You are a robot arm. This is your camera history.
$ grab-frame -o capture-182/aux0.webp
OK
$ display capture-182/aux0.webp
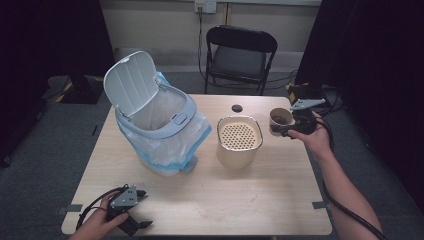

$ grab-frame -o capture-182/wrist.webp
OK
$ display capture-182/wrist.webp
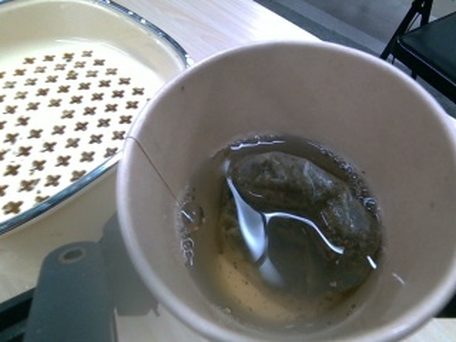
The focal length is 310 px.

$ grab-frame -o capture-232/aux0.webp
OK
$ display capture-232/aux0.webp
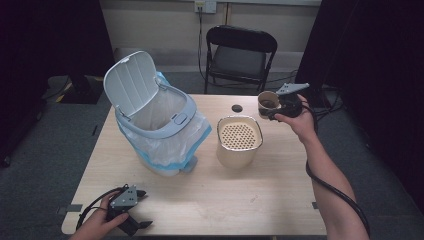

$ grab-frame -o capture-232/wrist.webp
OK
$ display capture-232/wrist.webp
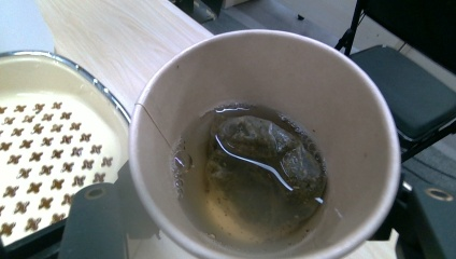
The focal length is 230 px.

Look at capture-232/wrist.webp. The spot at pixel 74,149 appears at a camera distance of 15.0 cm.
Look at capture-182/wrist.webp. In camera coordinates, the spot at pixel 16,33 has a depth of 19.3 cm.
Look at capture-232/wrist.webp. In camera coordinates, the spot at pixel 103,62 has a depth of 34.8 cm.
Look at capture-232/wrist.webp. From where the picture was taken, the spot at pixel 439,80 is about 87.2 cm away.
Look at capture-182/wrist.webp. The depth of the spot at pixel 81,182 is 12.5 cm.
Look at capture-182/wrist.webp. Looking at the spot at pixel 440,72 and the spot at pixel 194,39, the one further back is the spot at pixel 440,72.
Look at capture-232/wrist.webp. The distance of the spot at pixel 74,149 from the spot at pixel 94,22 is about 34.7 cm.
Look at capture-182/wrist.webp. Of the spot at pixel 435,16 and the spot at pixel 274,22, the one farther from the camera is the spot at pixel 435,16.
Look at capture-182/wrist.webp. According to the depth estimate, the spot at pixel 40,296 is 5.7 cm from the camera.
